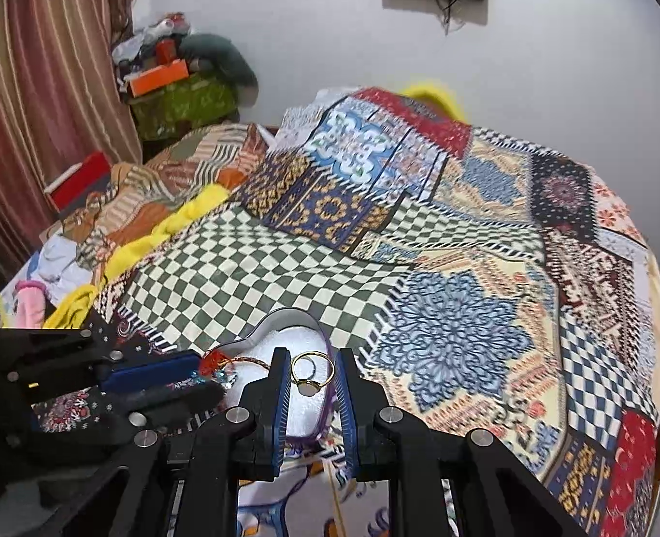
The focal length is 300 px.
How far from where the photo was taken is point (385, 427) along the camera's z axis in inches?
2.84

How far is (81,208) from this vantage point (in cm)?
67.4

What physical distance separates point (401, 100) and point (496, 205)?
29.8 centimetres

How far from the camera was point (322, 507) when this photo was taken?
5.02 inches

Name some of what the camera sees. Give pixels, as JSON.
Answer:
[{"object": "gold ring", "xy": [310, 374]}]

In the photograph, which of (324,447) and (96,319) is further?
(96,319)

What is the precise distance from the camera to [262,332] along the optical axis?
22.0cm

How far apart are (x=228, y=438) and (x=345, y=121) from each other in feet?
1.573

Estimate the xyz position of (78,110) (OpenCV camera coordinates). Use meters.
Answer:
(-1.318, -0.890, 0.997)

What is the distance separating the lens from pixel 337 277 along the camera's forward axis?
278mm

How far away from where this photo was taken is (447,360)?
0.680 ft

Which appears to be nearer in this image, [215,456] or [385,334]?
[215,456]

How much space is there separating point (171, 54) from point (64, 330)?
1.431m

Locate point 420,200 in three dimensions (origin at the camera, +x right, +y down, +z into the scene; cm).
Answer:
(13.4, -10.1, 42.0)

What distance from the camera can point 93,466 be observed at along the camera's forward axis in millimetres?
66

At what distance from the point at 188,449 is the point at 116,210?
81.1 centimetres

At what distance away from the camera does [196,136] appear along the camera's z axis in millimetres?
930
